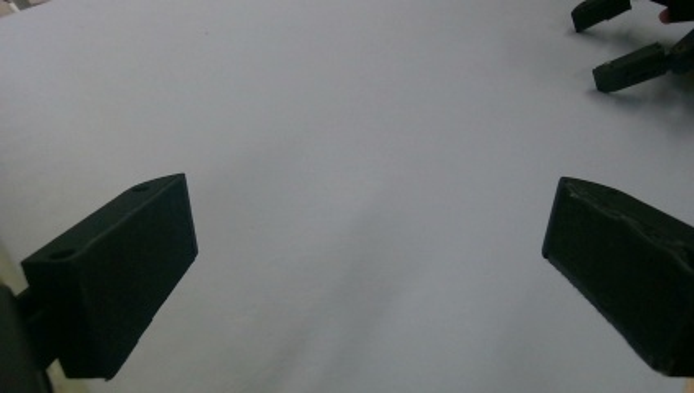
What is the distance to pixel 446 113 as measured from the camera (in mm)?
253

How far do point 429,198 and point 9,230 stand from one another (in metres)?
0.229

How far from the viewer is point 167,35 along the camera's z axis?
0.944 ft

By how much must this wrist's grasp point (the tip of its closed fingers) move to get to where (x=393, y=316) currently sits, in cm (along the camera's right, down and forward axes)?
(1.3, 5.7, 6.2)

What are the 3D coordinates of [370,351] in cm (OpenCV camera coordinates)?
(1.1, 7.1, 16.4)

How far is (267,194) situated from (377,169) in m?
0.069

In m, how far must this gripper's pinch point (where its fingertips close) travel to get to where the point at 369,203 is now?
0.097

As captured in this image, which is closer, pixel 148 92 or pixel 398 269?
pixel 398 269

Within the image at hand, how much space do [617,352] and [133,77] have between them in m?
0.341

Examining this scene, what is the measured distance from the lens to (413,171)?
0.733 ft

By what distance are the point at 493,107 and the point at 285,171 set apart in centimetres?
15.9

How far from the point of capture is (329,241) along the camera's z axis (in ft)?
0.637

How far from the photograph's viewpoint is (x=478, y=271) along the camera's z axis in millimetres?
190

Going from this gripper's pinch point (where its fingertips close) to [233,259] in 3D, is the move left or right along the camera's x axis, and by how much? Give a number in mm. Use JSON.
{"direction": "left", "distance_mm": 69}

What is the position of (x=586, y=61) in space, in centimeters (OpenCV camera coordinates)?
(20.3, -11.5, 29.8)

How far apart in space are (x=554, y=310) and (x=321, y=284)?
119mm

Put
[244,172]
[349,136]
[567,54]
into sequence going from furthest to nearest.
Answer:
[567,54]
[349,136]
[244,172]

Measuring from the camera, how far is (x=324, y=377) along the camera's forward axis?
0.157 metres

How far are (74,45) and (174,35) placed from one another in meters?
0.073

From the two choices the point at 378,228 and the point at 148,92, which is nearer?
the point at 378,228

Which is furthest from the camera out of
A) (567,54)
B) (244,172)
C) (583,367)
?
(567,54)

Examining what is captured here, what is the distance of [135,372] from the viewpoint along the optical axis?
153mm

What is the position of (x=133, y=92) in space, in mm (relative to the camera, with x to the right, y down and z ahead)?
(-151, -73, 249)

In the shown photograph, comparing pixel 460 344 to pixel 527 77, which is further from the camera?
pixel 527 77

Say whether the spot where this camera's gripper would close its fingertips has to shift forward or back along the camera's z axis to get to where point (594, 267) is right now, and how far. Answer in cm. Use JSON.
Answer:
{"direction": "back", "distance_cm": 3.8}

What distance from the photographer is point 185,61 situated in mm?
271

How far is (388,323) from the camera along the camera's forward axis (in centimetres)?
17.2
